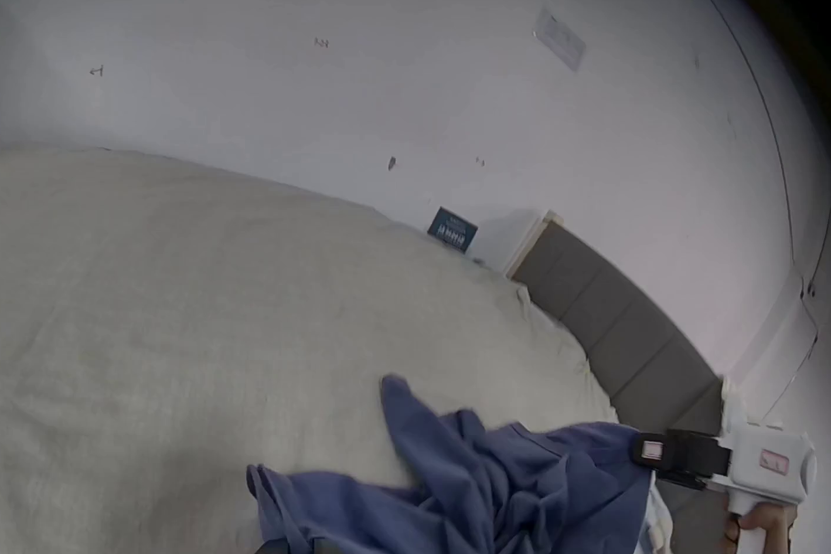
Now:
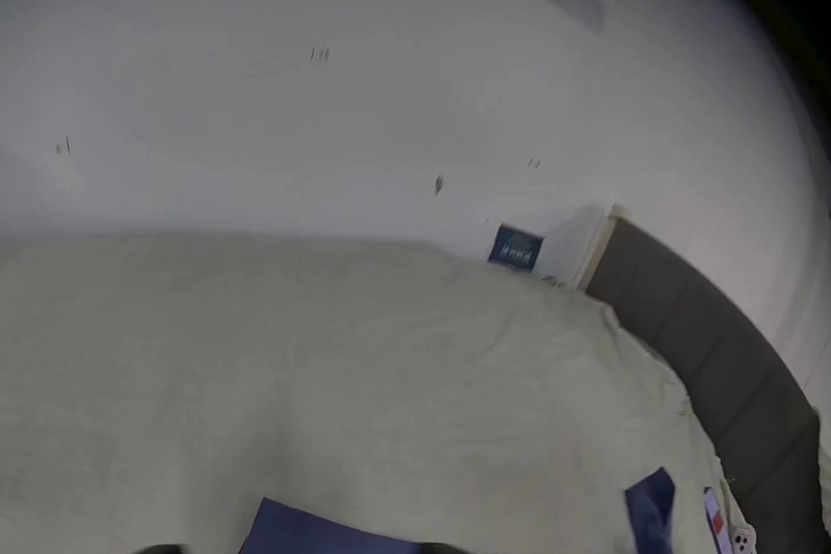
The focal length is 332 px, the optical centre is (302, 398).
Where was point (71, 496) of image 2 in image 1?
[75, 247]
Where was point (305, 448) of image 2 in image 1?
[242, 255]
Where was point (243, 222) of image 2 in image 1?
[227, 162]
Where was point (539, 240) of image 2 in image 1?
[474, 228]
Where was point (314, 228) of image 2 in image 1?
[283, 179]
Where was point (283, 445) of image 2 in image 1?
[228, 251]
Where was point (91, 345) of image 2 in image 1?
[102, 193]
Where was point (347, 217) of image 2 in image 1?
[312, 175]
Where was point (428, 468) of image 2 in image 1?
[325, 286]
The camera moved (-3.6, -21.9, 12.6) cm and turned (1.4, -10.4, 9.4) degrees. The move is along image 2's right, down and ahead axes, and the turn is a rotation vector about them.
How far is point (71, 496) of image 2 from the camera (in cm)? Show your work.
Match in image 1: (75, 247)
Lens distortion: too large to triangulate
Estimated depth ≈ 23.7 cm
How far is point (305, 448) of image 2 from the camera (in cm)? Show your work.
Match in image 1: (242, 255)
Lens distortion: too large to triangulate
Estimated depth ≈ 30.4 cm
